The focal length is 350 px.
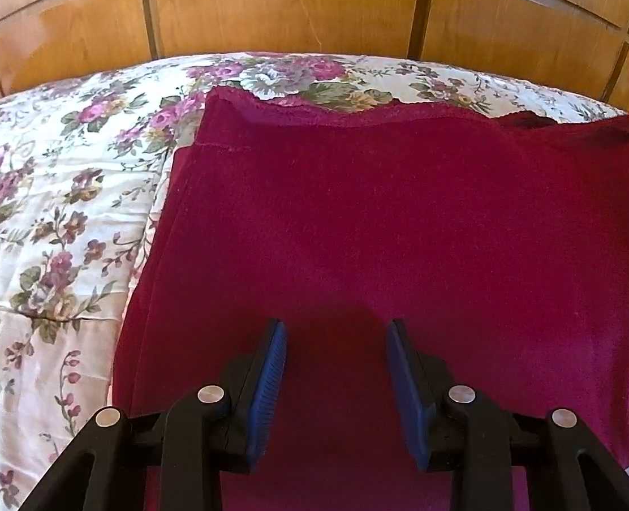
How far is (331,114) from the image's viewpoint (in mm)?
197

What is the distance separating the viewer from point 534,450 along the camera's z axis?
0.059m

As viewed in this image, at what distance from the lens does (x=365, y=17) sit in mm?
385

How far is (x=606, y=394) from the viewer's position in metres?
0.106

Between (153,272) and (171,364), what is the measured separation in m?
0.043

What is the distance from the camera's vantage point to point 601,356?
0.113m

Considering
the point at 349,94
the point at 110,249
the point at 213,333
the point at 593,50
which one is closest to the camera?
the point at 213,333

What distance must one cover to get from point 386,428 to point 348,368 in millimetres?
26

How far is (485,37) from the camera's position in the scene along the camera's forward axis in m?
0.382

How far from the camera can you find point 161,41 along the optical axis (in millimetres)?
407

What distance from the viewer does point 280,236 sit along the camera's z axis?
149 millimetres

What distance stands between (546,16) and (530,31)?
3.8 centimetres

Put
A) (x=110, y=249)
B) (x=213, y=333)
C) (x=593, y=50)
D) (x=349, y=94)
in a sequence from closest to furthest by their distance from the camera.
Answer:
(x=213, y=333), (x=110, y=249), (x=349, y=94), (x=593, y=50)

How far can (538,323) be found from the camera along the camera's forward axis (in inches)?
4.88

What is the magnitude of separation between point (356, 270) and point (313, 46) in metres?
0.407

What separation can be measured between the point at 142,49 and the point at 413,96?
0.409 m

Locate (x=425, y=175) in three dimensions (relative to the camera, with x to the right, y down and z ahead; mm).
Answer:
(55, -40, 165)

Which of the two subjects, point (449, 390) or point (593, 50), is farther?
point (593, 50)

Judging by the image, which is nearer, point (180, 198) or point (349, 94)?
point (180, 198)

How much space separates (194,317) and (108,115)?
263 millimetres

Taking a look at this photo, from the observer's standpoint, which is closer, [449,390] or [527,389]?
[449,390]

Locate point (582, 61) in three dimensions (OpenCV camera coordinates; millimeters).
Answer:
(427, -312, 372)

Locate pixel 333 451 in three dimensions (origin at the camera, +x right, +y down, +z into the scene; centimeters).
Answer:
(0.5, 6.6, 10.4)
